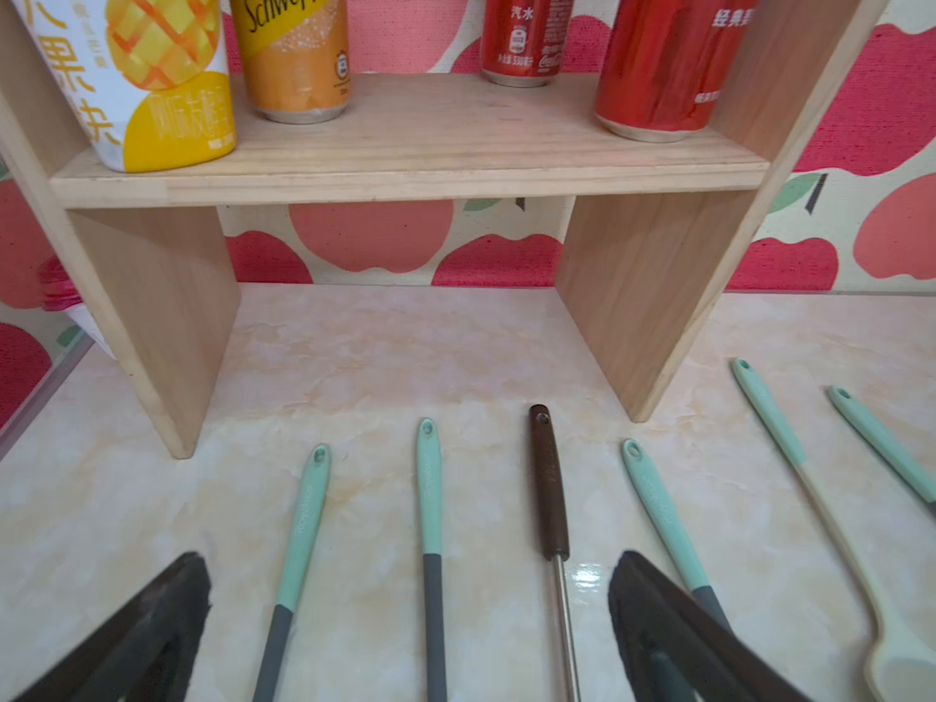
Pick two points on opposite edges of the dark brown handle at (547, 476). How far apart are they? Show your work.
Real span ≈ 11.2 cm
Edge pixels: (540, 405), (556, 554)
Span in the image = sqrt((556 - 540)^2 + (554 - 405)^2) = 150 px
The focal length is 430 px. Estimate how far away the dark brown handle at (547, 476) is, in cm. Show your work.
Distance from the camera = focal length * real span / span in the image = 430 * 11.2 / 150 = 32.1 cm
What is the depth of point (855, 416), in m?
0.372
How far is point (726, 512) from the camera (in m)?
0.315
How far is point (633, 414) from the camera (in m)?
0.373
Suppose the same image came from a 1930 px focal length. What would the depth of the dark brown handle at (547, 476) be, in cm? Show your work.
Distance from the camera = focal length * real span / span in the image = 1930 * 11.2 / 150 = 144.1 cm
